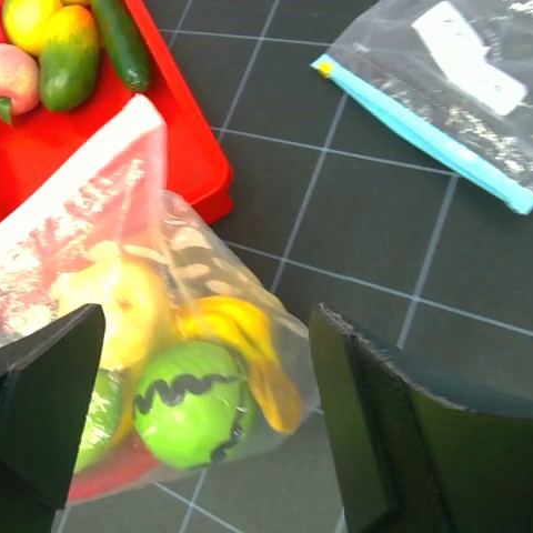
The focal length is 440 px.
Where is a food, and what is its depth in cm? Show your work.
Pixel: (69, 58)
Edges: (39, 58), (98, 58)
Size in the image = 98 - 39 = 59 px
True size: about 6.3 cm
Distance from the camera = focal length * true size / size in the image = 440 * 6.3 / 59 = 47.0 cm
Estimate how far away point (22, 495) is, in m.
0.089
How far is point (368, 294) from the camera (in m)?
0.348
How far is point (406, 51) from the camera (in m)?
0.365
